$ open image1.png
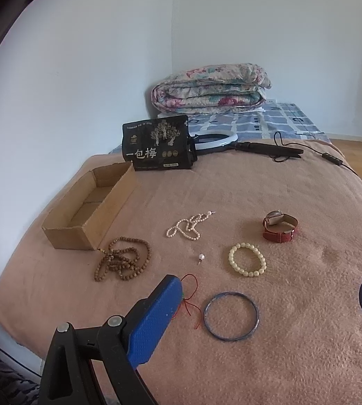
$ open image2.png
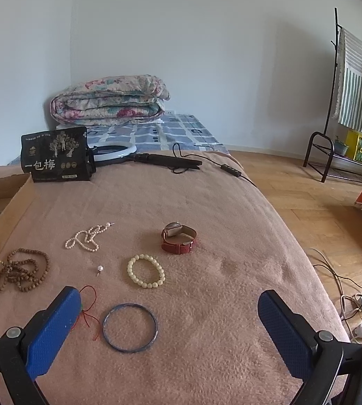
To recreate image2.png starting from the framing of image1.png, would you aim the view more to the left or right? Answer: right
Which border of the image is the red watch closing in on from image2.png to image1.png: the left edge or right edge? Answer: right edge
